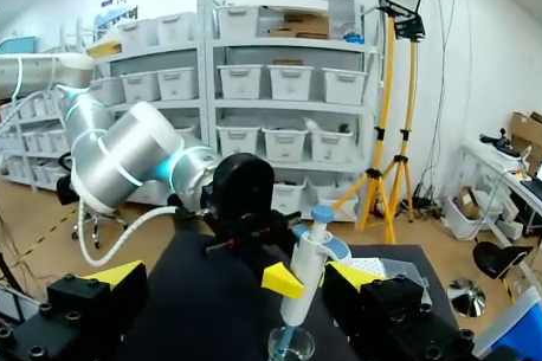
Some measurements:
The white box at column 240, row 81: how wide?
approx. 24.8 cm
